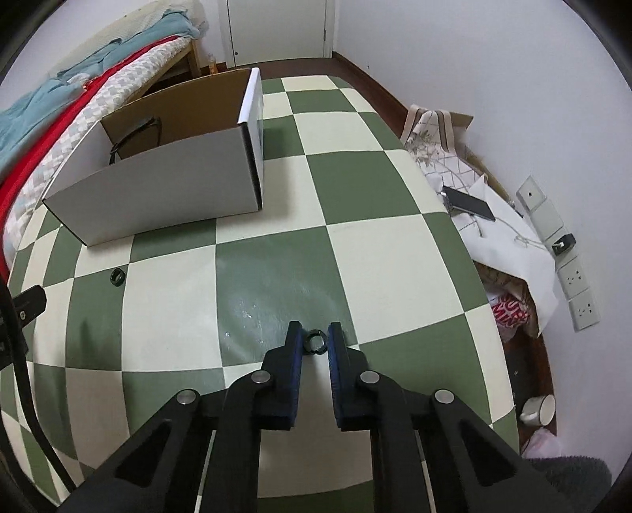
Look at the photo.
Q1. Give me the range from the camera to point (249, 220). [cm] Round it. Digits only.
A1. 17

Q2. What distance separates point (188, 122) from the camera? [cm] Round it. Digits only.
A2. 19

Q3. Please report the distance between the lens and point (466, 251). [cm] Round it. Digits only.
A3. 16

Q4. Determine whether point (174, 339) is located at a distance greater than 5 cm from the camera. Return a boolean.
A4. true

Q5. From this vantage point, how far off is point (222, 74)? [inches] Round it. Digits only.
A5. 6

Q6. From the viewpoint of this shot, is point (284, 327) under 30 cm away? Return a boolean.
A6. true

